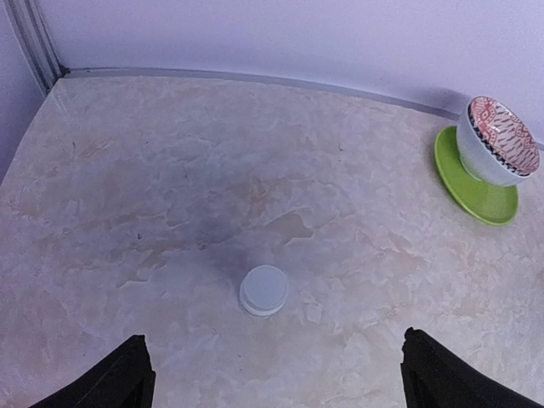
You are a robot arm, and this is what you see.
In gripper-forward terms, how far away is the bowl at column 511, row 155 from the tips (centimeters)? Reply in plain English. The gripper's remaining advance to be level with the bowl at column 511, row 155 is 24.4 cm.
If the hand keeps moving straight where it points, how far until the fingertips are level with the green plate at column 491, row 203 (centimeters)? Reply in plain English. Ignoring sideways offset, the green plate at column 491, row 203 is ahead of the fingertips along the gripper's axis by 22.1 cm.
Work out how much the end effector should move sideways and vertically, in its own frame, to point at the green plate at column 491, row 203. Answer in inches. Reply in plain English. The in-plane displacement from the gripper axis to the green plate at column 491, row 203 amounts to 11.1 in right and 2.0 in down.
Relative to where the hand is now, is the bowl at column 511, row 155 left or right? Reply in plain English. With the gripper as reference, the bowl at column 511, row 155 sits to the right.
